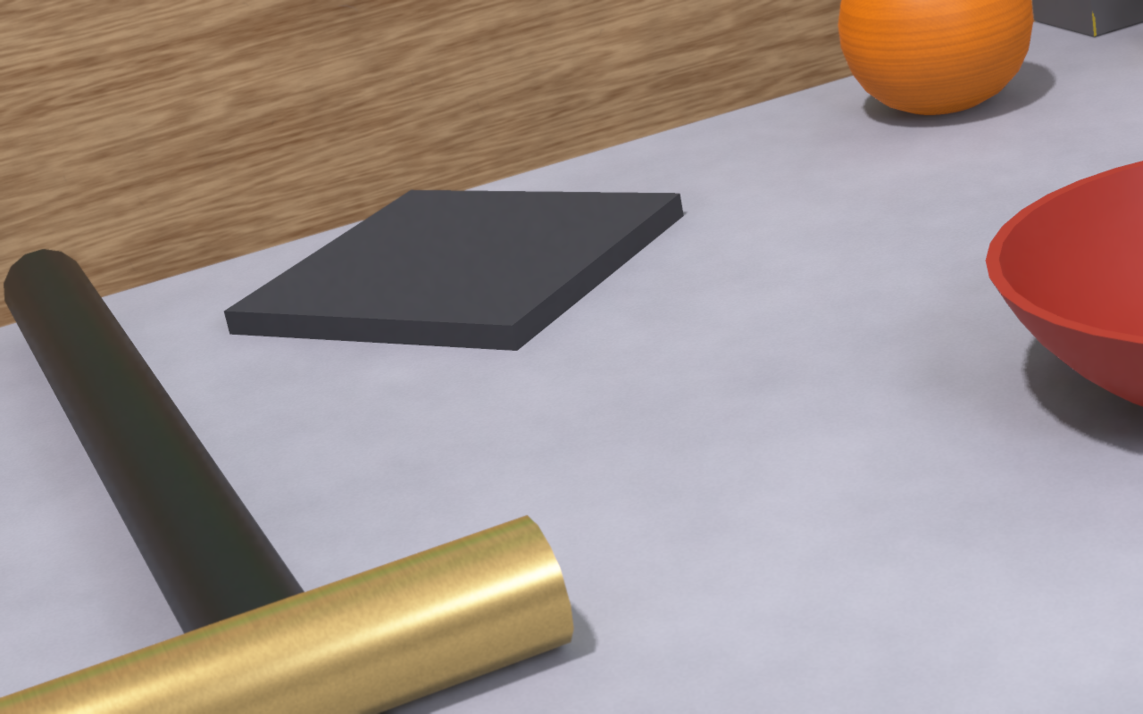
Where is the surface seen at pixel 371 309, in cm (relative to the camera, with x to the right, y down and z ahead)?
(-5.6, -1.3, 60.2)

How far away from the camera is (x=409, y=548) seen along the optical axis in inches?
18.81

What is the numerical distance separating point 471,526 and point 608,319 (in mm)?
116

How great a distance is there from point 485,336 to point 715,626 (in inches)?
6.82

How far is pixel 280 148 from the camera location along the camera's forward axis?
104.3cm

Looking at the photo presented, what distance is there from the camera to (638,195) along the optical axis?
2.139 ft

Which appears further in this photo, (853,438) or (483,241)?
(483,241)

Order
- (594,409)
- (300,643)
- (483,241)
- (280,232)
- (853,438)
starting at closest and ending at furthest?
(300,643) < (853,438) < (594,409) < (483,241) < (280,232)

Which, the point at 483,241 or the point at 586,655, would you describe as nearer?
the point at 586,655

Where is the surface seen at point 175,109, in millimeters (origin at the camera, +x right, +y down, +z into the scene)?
(-187, -117, 1018)

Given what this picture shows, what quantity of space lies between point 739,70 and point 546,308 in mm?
563

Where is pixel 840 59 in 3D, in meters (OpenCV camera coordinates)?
(0.143, -0.158, 1.145)

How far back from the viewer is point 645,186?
682 millimetres

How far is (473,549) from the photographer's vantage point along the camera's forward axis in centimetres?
41.3

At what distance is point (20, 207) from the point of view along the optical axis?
1.004m

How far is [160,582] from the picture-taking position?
1.477 feet

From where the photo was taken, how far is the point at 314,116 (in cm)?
104.4

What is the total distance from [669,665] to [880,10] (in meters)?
0.317

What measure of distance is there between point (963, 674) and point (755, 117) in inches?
14.42

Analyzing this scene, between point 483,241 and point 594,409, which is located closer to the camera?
point 594,409

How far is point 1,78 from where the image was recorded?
0.983 meters

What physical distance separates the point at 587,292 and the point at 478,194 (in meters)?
0.091

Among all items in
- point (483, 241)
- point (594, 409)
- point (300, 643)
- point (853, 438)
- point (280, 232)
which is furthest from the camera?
point (280, 232)
